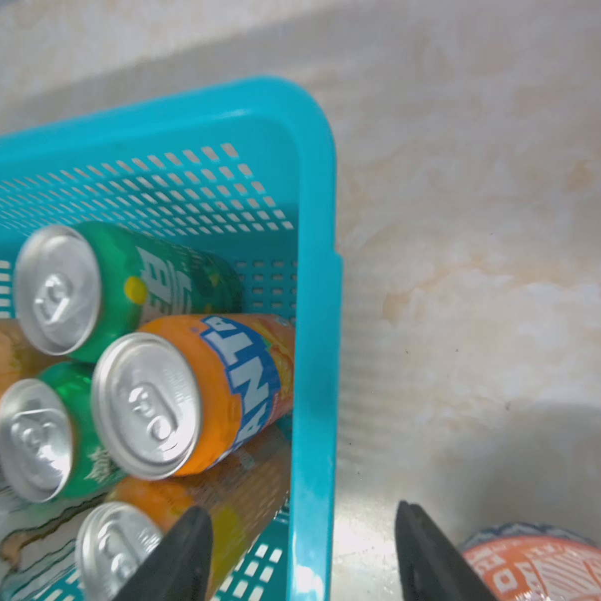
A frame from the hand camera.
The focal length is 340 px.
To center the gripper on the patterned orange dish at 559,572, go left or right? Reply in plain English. Pretty sure it's right.
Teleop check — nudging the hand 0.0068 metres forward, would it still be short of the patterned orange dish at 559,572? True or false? true
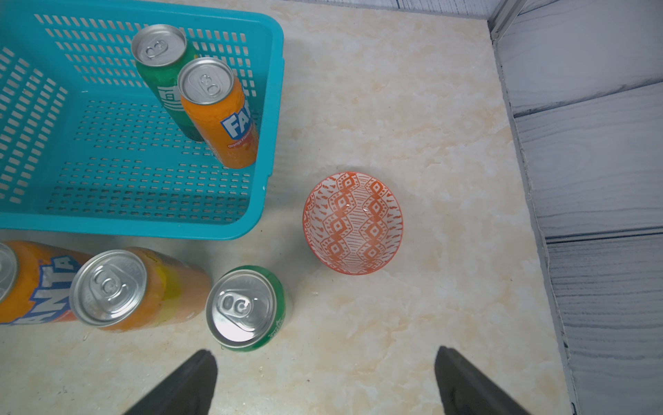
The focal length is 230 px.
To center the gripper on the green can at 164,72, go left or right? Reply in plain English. Pretty sure it's left.
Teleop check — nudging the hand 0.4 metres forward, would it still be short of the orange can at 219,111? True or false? false
